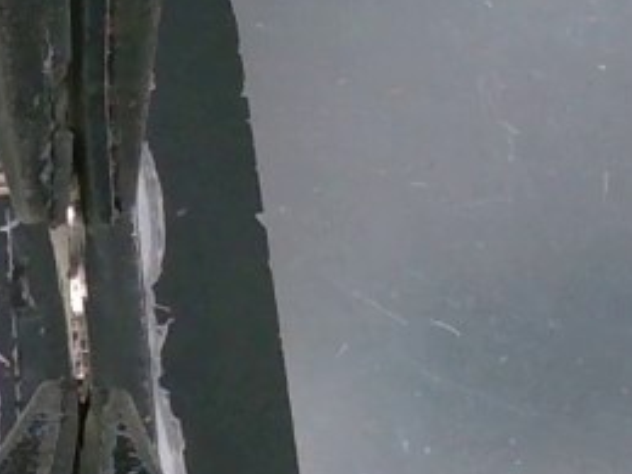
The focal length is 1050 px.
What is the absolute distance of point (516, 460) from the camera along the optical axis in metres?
0.454

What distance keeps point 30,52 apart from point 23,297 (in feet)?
0.984

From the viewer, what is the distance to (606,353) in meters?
0.492

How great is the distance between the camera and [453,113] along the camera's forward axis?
501mm

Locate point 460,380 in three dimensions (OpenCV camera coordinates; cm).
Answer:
(5.9, 6.0, 45.5)

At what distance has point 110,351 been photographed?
0.393 metres

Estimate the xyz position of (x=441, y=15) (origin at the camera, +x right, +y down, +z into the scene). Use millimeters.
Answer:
(56, -104, 517)

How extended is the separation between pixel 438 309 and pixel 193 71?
14.6 centimetres

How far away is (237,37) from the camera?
464mm

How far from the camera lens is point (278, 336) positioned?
1.392 feet

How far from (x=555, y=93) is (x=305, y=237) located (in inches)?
6.33

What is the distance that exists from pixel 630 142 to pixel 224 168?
0.215 m

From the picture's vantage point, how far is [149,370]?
0.396 meters

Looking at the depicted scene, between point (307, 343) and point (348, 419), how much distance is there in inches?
1.34

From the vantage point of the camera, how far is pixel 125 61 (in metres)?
0.106

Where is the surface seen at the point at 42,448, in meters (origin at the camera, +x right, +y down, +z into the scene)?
(-0.029, 0.023, 0.109)

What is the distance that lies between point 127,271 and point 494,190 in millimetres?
180

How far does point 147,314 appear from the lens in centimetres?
40.3
